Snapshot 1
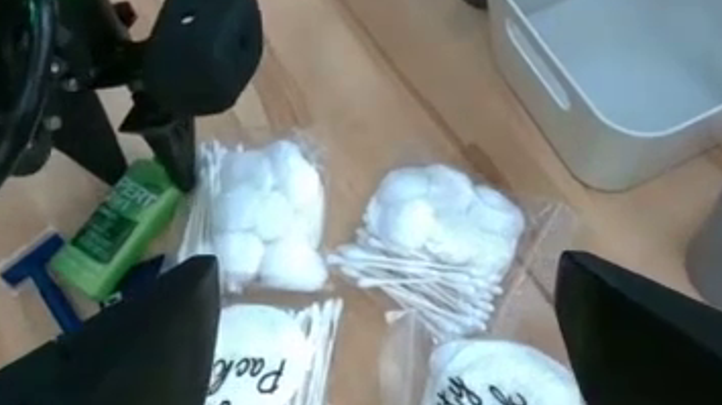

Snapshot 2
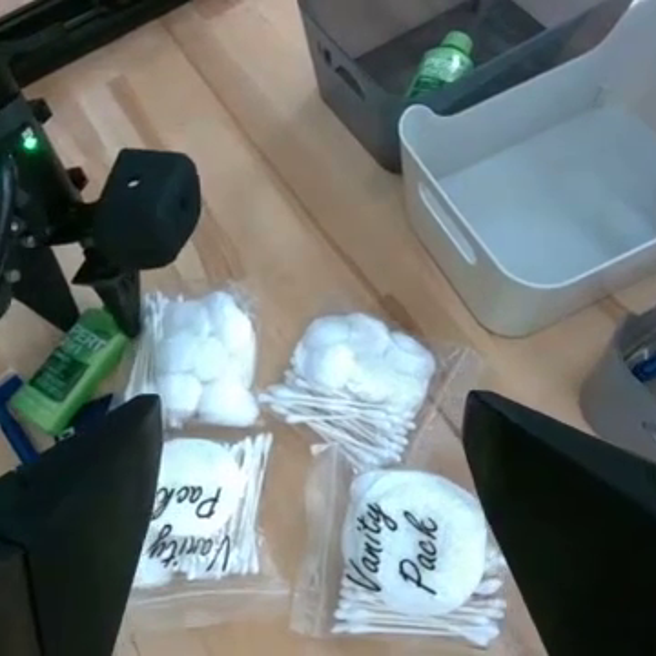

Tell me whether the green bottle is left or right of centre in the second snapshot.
Left
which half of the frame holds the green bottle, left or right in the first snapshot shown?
Left
